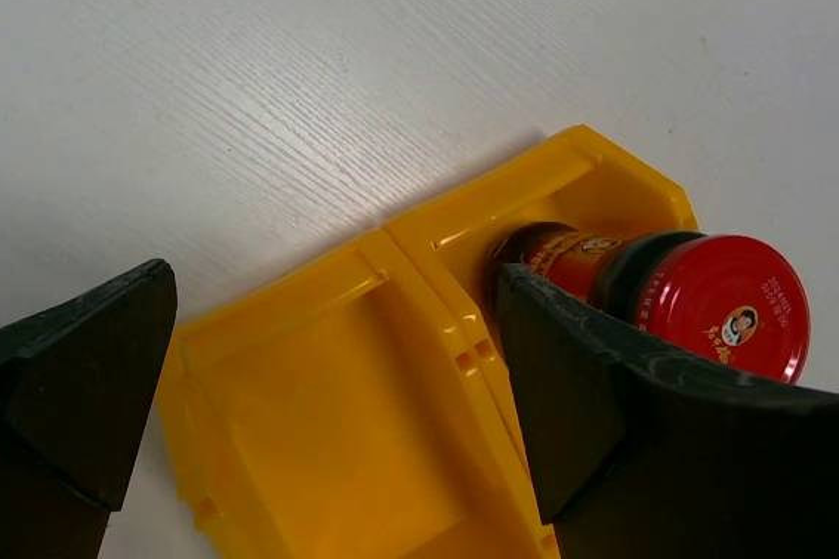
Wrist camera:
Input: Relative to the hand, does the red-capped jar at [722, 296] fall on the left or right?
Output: Right.
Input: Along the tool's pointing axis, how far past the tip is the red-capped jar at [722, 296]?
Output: About 0.7 in.
